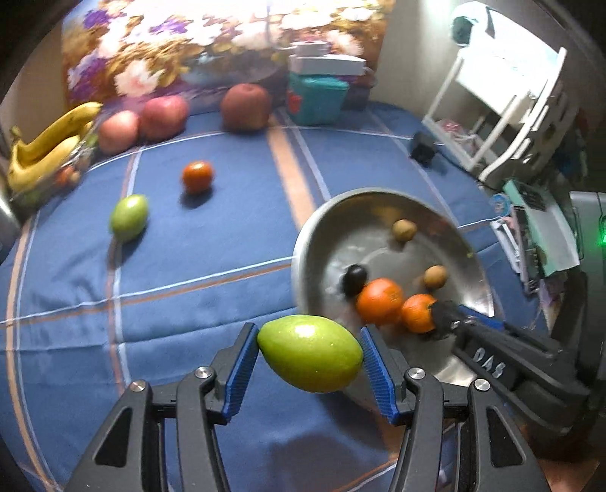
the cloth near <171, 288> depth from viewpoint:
17.6 cm
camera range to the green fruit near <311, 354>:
9.2 cm
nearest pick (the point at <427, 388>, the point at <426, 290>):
the point at <427, 388>
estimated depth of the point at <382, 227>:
25.2 cm
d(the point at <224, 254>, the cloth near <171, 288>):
5.8 cm
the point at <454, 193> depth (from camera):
33.5 cm
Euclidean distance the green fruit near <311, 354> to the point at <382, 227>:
19.8 cm
